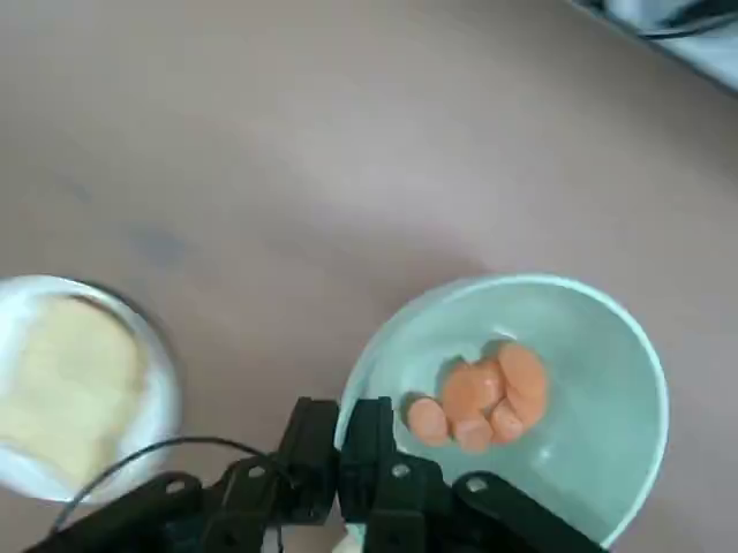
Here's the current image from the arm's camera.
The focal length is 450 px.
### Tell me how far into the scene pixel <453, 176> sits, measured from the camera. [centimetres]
31.6

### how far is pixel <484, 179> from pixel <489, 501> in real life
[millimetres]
256

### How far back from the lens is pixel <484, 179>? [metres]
0.313

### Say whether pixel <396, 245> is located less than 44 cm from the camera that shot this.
Yes.

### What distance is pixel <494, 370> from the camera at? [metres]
0.180

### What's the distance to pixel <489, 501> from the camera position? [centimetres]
9.3

